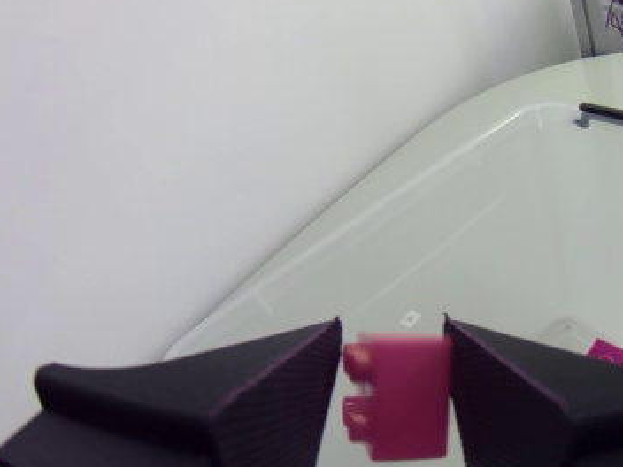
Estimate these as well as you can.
> Would the pink brick @ (x=399, y=398) be more than 11 centimetres from the camera in this shot?
No
> How far into the scene is the surface at (x=554, y=39), counting from the camera (cm)? Digits only.
96.5
> Depth to the surface at (x=491, y=181), please. Use cm. Digits only.
22.1
> How far from the camera would you say the surface at (x=85, y=130) is (cm)? Digits only.
41.8
> Between the surface at (x=192, y=450) and the pink brick @ (x=399, y=398), what's the distance (cm)? Digits only.
5.9
> What distance is the surface at (x=544, y=161) from the camera at (cm)? Digits only.
22.4
> distance from camera to the surface at (x=469, y=0) (cm)? Digits only.
72.2
